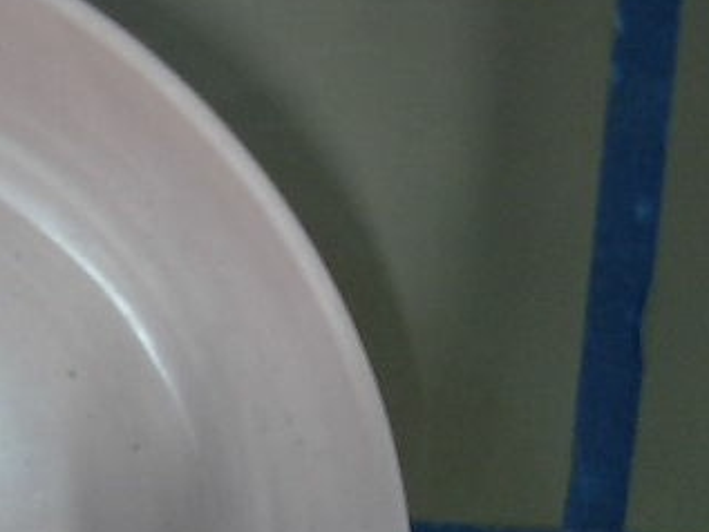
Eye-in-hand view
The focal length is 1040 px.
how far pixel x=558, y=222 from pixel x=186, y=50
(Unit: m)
Around 0.064 meters.

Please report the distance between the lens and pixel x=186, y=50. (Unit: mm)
The depth is 162 millimeters.

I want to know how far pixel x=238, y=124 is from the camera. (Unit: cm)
Around 16.4 centimeters.

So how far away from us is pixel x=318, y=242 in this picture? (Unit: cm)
16.6 centimeters.

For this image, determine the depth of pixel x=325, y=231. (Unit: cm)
I'd estimate 16.6 centimeters.

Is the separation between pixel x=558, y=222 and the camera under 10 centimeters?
No

